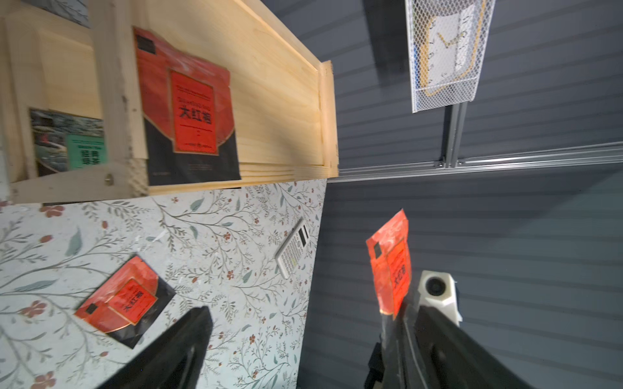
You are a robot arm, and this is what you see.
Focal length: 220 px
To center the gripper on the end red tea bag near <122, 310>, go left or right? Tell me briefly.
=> left
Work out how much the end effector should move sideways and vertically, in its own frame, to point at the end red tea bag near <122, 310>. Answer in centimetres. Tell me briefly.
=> Shift 24.7 cm left and 16.7 cm down.
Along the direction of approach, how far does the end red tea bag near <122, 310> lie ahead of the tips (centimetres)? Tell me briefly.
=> 12.8 cm.
